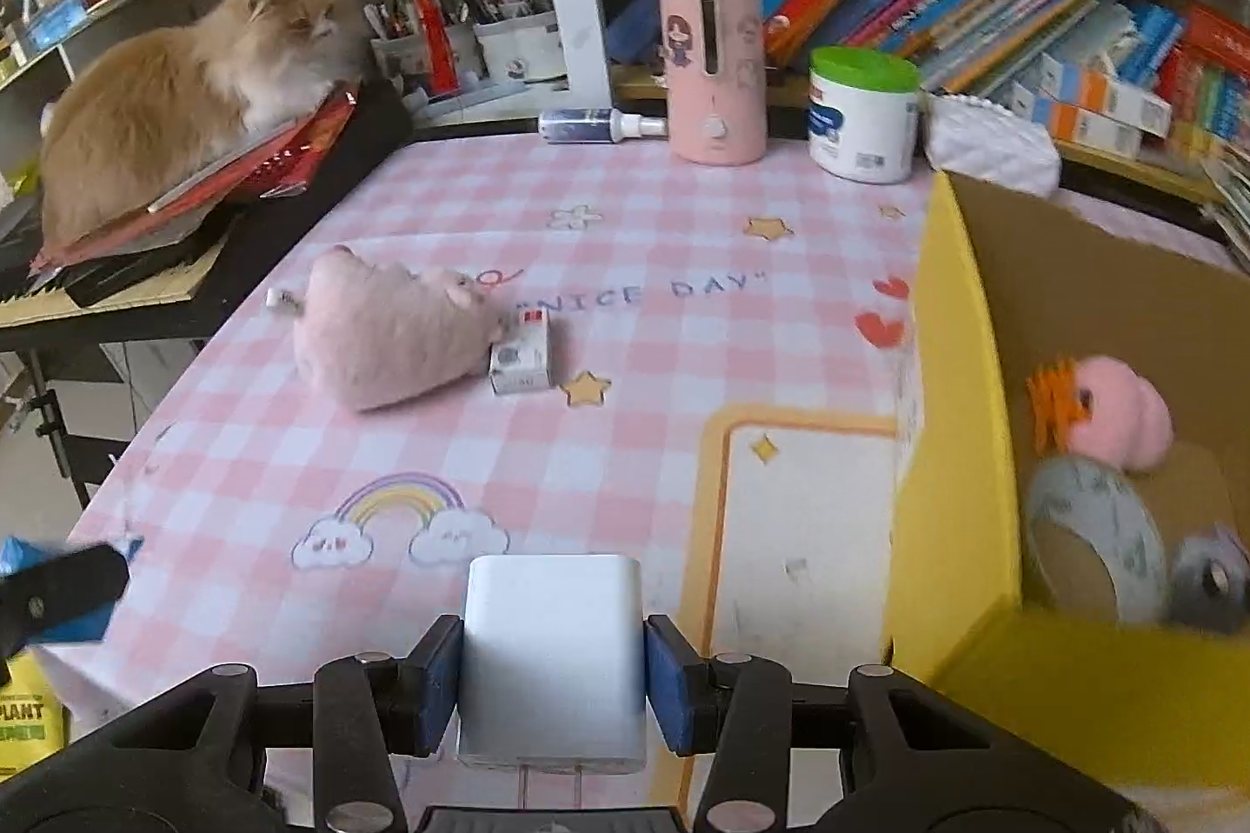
(1) Would choosing the tape roll be an error if the request was for whichever of the tape roll and the white charger block near (554,663) is further right in the image?
Solution: no
(2) Suppose the white charger block near (554,663) leans over sideways onto the tape roll. Which side of the white charger block near (554,663) should be propped, right or left, camera's view?
Solution: right
(3) Measuring distance in pixels from the image's bottom edge, which of the white charger block near (554,663) or the pink plush toy is farther?
Solution: the pink plush toy
(4) Using a camera frame where z increases straight out from the lens, is the z value of the tape roll smaller than that of the white charger block near (554,663)?
Solution: no
